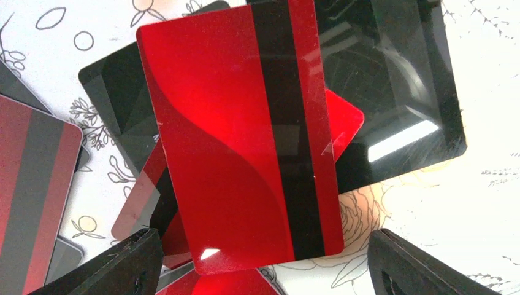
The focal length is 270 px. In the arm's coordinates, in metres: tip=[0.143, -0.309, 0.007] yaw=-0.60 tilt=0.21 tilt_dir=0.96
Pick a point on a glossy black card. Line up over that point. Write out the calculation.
Glossy black card: at (392, 92)
Where the gripper would land: (266, 242)
Error right in the image ≈ 0.042 m
Error up in the image ≈ 0.053 m
Image right, in the arm's axes = (cos(yaw), sin(yaw)) = (cos(-0.60), sin(-0.60)) = (0.825, -0.565)
Image up, in the arm's axes = (-sin(yaw), cos(yaw)) = (0.565, 0.825)
Move = error right × image right + error up × image up = 0.042 × (0.825, -0.565) + 0.053 × (0.565, 0.825) = (0.065, 0.020) m
Target = tip + move = (0.143, -0.309) + (0.065, 0.020) = (0.208, -0.289) m
Length of the move = √(0.065² + 0.020²) = 0.068 m
Lined up already (within 0.02 m)? 0.068 ≥ 0.02, so no
